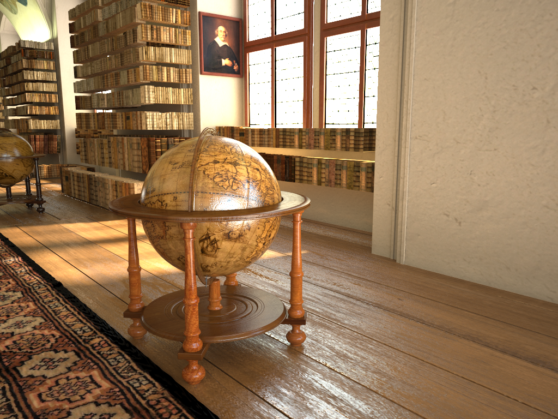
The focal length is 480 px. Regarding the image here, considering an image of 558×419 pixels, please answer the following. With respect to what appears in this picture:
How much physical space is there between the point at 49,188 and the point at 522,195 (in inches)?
427

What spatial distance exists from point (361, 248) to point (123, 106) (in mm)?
5281

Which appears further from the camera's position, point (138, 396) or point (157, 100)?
point (157, 100)

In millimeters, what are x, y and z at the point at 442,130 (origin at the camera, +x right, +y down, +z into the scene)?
(1577, -857, 4654)

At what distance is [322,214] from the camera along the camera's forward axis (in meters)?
7.52

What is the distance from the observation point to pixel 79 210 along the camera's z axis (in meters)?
8.60

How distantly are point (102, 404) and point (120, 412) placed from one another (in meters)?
0.13

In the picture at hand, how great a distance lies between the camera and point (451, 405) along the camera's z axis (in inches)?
101

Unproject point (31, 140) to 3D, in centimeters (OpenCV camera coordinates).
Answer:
(-704, -224, 1377)

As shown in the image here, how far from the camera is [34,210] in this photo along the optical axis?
8.62 metres

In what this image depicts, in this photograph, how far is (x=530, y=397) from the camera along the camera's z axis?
2623 mm

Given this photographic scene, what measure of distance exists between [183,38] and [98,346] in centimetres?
603

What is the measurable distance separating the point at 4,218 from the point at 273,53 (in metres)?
5.12

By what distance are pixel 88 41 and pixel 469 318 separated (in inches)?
343

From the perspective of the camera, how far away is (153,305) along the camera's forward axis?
10.9ft

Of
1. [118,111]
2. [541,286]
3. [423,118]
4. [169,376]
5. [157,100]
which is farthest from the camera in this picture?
[118,111]

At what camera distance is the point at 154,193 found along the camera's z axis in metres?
2.81

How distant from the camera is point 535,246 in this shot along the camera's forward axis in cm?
410

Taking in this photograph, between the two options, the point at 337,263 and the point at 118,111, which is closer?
the point at 337,263

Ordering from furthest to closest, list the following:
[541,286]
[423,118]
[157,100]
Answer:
[157,100] > [423,118] > [541,286]

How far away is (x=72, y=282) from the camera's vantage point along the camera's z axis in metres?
4.56

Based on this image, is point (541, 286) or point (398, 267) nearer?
point (541, 286)

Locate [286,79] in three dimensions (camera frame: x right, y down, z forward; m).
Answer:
(0.13, -2.25, 7.77)
